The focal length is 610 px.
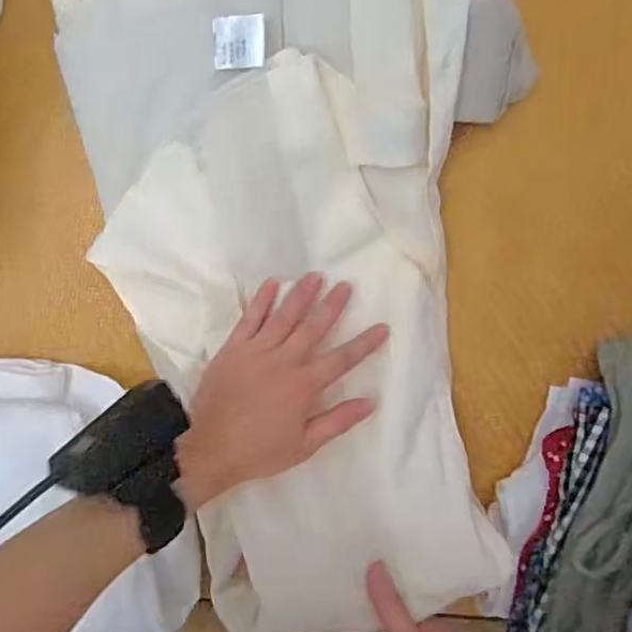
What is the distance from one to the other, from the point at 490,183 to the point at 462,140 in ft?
0.134

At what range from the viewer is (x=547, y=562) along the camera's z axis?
1.561 feet

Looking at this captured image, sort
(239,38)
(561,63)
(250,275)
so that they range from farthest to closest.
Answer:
1. (561,63)
2. (250,275)
3. (239,38)

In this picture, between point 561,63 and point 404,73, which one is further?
point 561,63

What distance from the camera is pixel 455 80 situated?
0.410m

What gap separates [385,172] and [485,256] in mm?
125

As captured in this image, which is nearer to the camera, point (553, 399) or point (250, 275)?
point (250, 275)

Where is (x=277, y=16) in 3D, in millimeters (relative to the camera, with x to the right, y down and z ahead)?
(-25, -193, 386)

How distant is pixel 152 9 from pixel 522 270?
1.105 ft

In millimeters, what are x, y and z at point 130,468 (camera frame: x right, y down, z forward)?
(-97, 79, 313)

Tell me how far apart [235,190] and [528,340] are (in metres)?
0.274

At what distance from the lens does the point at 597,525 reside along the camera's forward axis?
18.03 inches

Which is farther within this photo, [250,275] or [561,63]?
[561,63]

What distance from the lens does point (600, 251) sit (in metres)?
0.501

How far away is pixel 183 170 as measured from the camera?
40.0 centimetres

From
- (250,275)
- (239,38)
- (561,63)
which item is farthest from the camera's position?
(561,63)

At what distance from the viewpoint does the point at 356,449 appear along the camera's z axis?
439 mm

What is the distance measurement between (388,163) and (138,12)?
195 mm

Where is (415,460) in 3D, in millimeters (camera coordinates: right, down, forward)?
(71, 103, 445)

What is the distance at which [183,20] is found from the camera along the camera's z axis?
0.385 meters

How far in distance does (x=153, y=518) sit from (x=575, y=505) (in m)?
0.320

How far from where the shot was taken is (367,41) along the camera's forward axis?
389mm

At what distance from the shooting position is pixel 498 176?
474 mm
